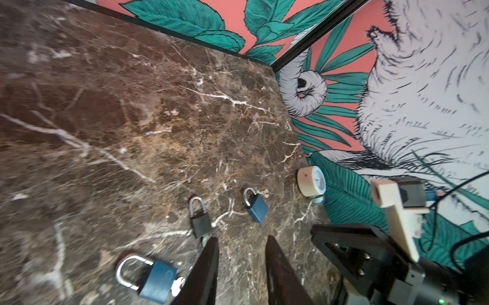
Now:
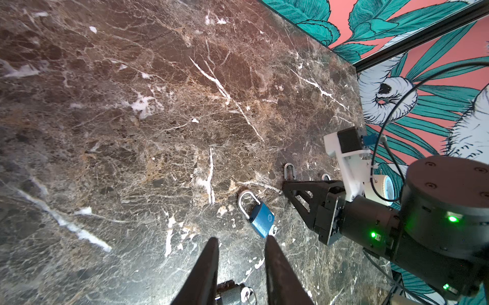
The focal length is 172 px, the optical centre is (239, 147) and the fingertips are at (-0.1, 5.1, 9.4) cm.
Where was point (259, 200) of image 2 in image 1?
[152, 260]
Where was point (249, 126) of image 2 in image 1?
[128, 172]
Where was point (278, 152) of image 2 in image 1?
[179, 186]
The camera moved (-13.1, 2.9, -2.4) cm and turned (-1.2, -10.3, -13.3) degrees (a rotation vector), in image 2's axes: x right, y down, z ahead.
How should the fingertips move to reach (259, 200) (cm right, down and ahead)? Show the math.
Match in image 1: (152, 260)
Lens distortion: small
Corrected for the turn = (152, 260) rotated by (1.2, 10.3, 13.3) degrees = (168, 229)
Disparity in x = 168 - 259 = -91 px
Pixels from centre = 168 - 239 = -71 px
Depth = (focal length * move right - pixels from centre * move ahead) / disparity = (172 * (-13.1) - (-71) * (-2.4)) / (-91) = (-2253.2 - 170.4) / (-91) = -2423.6 / (-91) = 26.6 cm
Right of the camera ≈ 3.1 cm
Down from the camera ≈ 7.8 cm
Offset = (right, down, depth) - fingertips = (3.1, 7.8, 26.6) - (-0.1, 5.1, 9.4) = (3.2, 2.7, 17.2) cm
Is that point where the fingertips would close? no
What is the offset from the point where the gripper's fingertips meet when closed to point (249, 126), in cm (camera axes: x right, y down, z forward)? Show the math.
Match in image 1: (128, 172)
Lens distortion: small
Corrected for the turn = (128, 172) rotated by (1.2, 10.3, 13.3) degrees = (166, 146)
Disparity in x = 166 - 249 = -83 px
Pixels from centre = 166 - 239 = -73 px
Depth = (focal length * move right - pixels from centre * move ahead) / disparity = (172 * (-13.1) - (-73) * (-2.4)) / (-83) = (-2253.2 - 175.2) / (-83) = -2428.4 / (-83) = 29.3 cm
Right of the camera ≈ 1.7 cm
Down from the camera ≈ -3.2 cm
Offset = (right, down, depth) - fingertips = (1.7, -3.2, 29.3) - (-0.1, 5.1, 9.4) = (1.8, -8.3, 19.9) cm
Is that point where the fingertips would close? no
